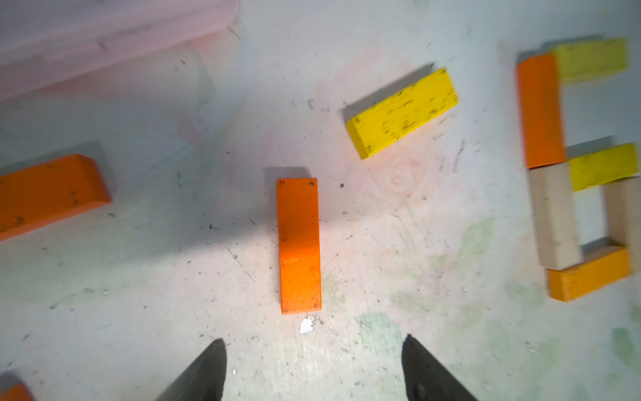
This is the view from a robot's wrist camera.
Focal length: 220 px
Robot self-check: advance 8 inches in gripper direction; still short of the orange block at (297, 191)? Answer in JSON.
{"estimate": false}

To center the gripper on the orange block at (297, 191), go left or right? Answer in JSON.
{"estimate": "left"}

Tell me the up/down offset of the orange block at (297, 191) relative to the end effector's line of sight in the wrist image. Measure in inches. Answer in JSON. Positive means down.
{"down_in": -1.3}

